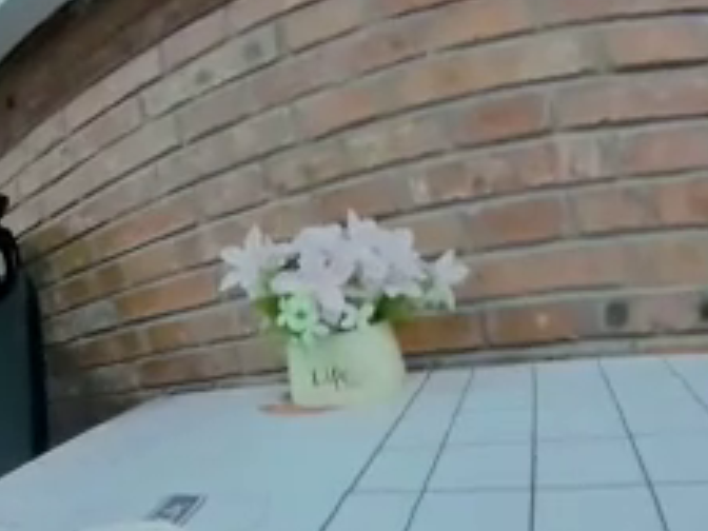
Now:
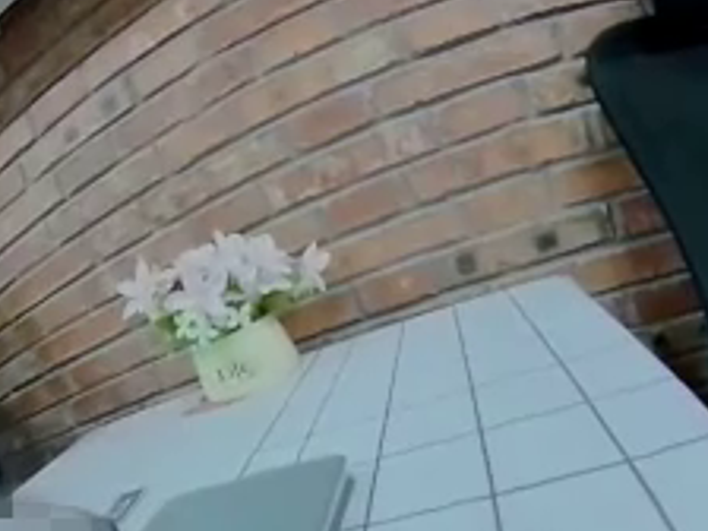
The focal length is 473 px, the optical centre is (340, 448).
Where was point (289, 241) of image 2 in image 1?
[426, 243]
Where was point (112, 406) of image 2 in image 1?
[183, 377]
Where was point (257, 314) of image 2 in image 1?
[375, 317]
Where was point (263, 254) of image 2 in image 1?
[398, 251]
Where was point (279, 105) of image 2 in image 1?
[446, 90]
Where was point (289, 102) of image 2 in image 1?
[457, 88]
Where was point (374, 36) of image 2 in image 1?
[569, 37]
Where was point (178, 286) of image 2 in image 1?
[292, 265]
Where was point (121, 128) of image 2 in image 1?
[261, 79]
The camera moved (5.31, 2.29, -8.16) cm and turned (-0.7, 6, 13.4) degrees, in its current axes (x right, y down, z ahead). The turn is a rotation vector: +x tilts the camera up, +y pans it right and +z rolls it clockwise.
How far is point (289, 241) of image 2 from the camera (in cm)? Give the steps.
Same point in image 1: (426, 243)
Lens distortion: too large to triangulate
Estimated depth ≈ 63.5 cm
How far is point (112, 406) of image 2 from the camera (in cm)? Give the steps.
Same point in image 1: (183, 377)
Lens distortion: too large to triangulate
Estimated depth ≈ 83.5 cm
